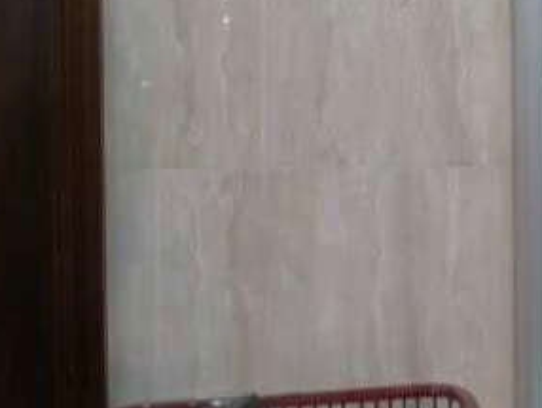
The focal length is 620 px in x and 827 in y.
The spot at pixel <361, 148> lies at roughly 755 mm from the camera.
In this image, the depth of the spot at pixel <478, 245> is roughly 756 mm.
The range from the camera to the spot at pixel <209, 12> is 755 mm.
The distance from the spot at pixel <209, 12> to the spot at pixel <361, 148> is 220 mm.
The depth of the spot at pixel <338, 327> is 749 mm.
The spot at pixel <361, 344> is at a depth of 749 mm.
